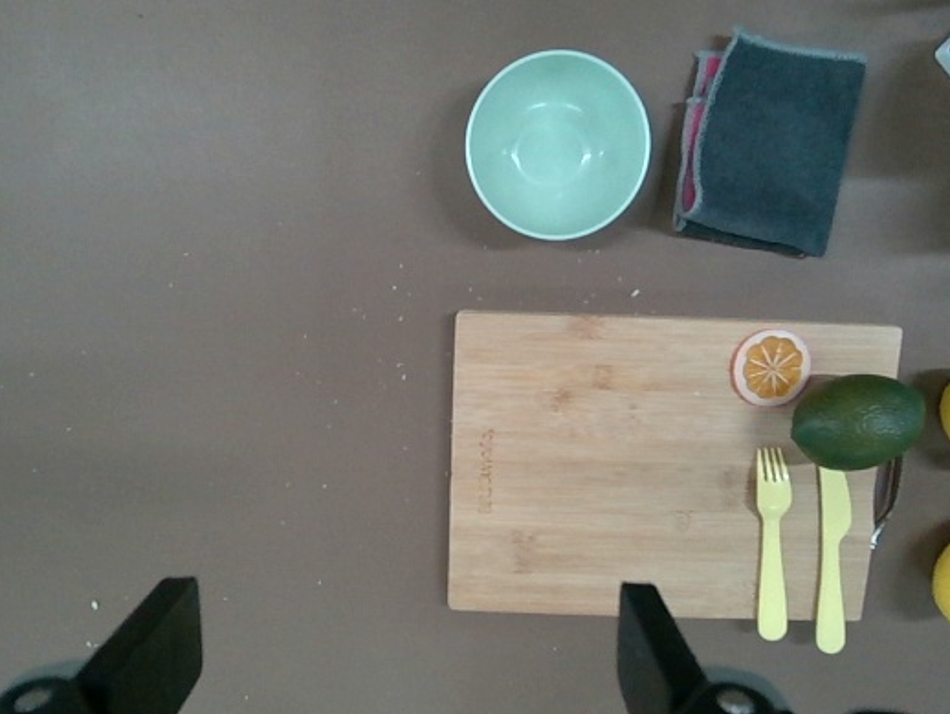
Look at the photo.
> What is the depth value of the cutting board @ x=602, y=434?
[1] 2230 mm
[2] 261 mm
[3] 534 mm
[4] 1091 mm
[3]
> What is the depth value of the orange slice?
[1] 517 mm
[2] 344 mm
[1]
> How wide is the orange slice from the gripper's point of view?
[1] 28 mm
[2] 56 mm
[3] 111 mm
[2]
